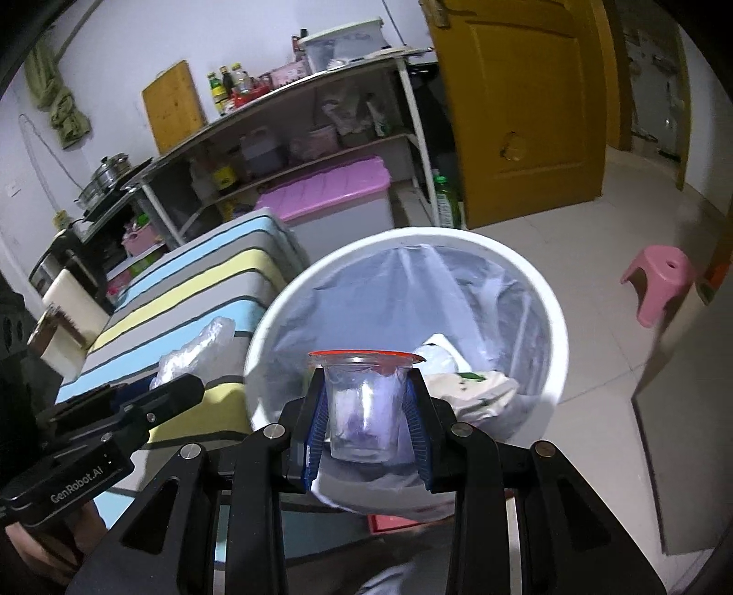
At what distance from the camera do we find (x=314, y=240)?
98.5 centimetres

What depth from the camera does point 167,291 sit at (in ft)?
1.24

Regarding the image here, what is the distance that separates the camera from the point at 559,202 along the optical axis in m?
1.07

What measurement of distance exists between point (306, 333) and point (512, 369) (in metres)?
0.20

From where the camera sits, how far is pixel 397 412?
10.0cm

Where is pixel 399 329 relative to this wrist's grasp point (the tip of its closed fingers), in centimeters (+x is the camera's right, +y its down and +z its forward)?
(3.9, -1.2, 18.7)

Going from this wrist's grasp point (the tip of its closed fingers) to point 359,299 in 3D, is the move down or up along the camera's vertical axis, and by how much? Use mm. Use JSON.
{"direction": "up", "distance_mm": 45}

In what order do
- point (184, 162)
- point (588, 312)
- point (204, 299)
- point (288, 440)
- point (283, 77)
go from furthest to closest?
point (184, 162) > point (283, 77) > point (588, 312) > point (204, 299) > point (288, 440)

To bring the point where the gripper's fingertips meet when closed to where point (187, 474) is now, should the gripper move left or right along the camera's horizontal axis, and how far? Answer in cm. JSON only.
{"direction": "left", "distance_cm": 4.7}

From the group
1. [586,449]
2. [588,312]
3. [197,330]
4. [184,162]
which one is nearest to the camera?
[197,330]

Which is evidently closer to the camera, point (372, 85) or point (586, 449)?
point (586, 449)

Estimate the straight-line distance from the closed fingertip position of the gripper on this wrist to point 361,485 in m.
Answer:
0.06

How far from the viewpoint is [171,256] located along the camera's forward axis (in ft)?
1.52

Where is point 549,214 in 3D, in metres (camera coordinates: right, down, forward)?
(0.847, -0.424, 1.040)

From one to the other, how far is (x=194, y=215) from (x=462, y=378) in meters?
1.33

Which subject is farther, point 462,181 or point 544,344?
point 462,181

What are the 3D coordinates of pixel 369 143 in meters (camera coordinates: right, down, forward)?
(0.022, -0.682, 1.035)

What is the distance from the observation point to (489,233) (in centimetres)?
105.6

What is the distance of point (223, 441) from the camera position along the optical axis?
17.9 cm

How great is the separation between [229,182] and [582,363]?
1.54m

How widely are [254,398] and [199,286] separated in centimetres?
23.9

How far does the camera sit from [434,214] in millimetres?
1012

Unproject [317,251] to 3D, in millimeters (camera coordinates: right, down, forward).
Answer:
(-172, -206, 1020)

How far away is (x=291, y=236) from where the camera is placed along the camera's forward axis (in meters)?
0.50

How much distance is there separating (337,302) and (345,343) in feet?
0.15

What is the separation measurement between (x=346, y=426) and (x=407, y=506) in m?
0.07

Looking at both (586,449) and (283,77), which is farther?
(283,77)
